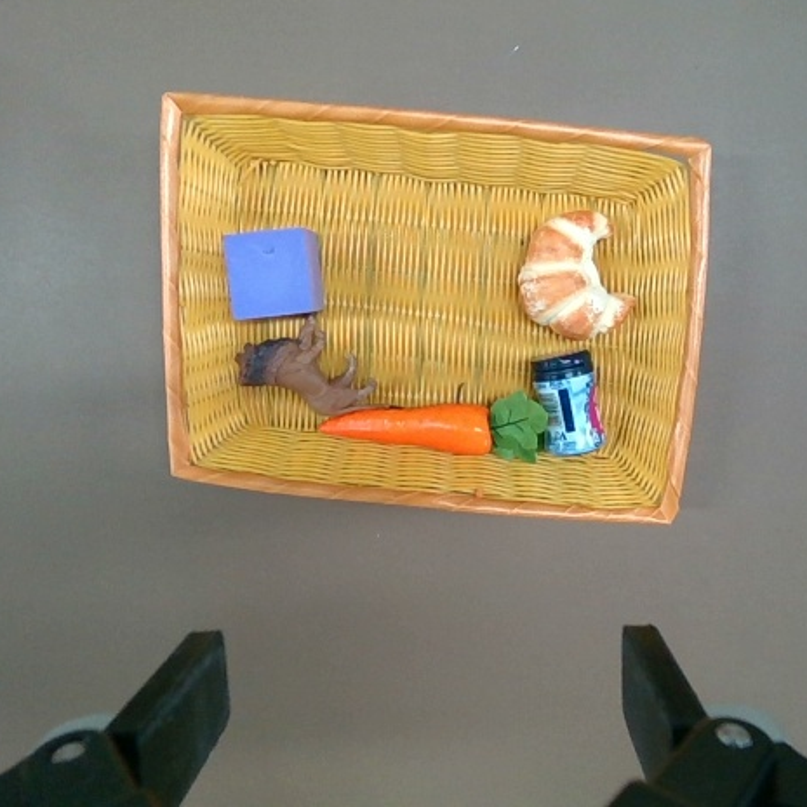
1. Give your best guess for how wide the yellow basket at (423,206) is. Use inches.
15.4 inches
2. For the purple block at (272,263), is its width over 1 inch? (yes/no)
yes
3. Could you tell me how far apart the yellow basket at (423,206) and the purple block at (272,263) really are? Use inches.
5.1 inches
